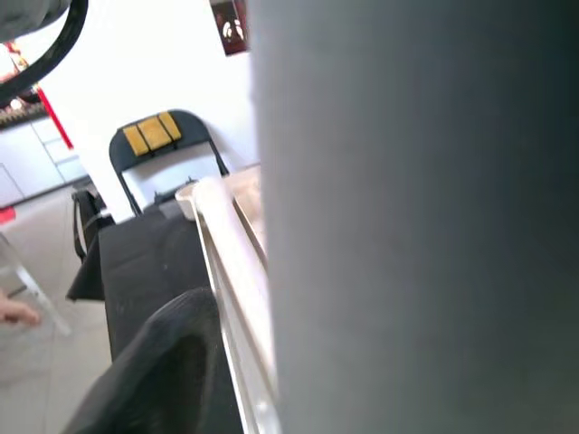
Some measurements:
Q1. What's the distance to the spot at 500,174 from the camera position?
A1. 4.7 cm.

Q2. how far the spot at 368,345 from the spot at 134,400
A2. 3.9 cm.

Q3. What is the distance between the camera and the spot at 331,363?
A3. 6.2 cm.

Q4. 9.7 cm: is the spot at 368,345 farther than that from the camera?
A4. No.

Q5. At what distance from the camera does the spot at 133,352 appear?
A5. 6.8 cm.

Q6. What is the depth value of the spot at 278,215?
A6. 6.0 cm.

